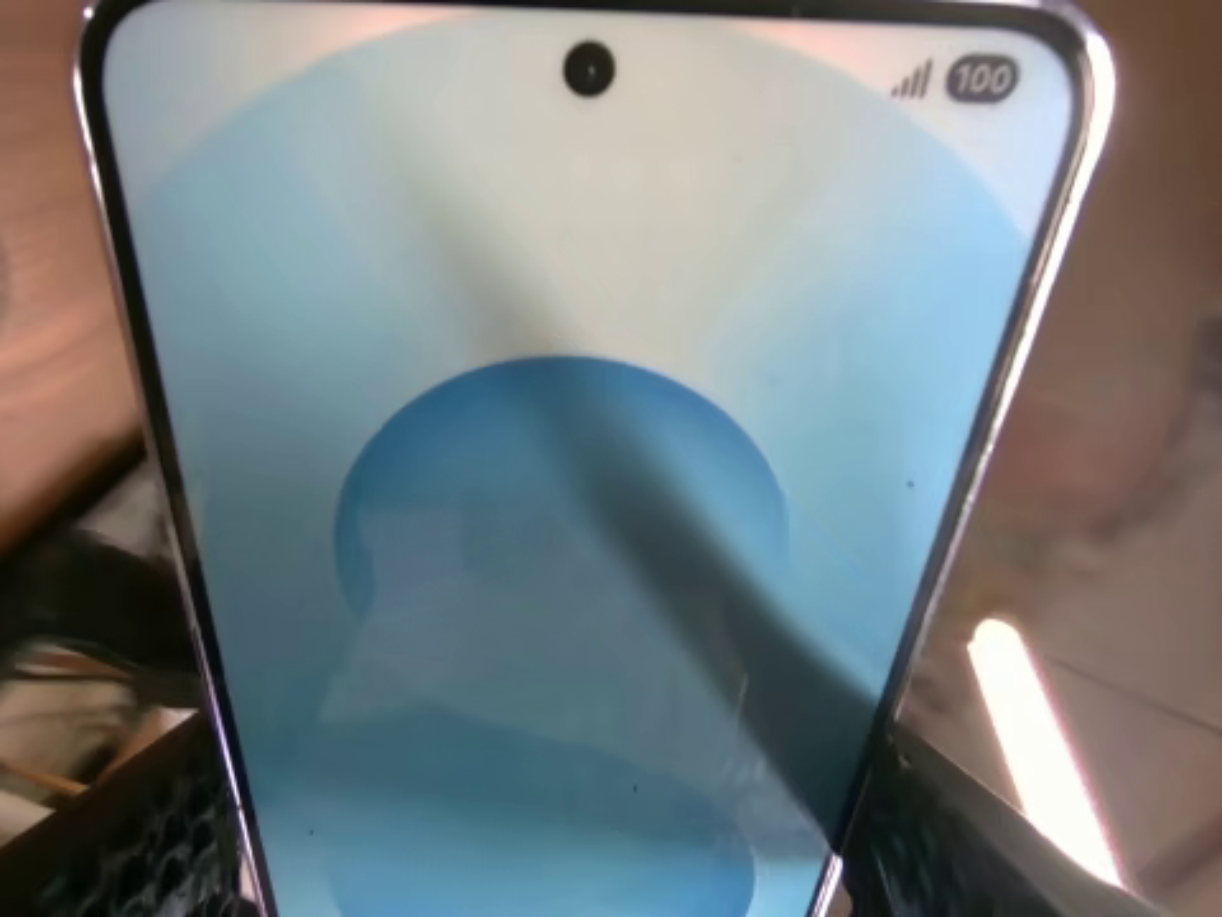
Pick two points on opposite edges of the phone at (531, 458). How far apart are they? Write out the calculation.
Real size ≈ 7.2 cm
Edge pixels: (159, 458), (983, 458)
Size in the image = 983 - 159 = 824 px
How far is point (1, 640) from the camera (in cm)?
42.4
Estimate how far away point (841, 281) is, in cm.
6.5
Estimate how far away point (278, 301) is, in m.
0.066
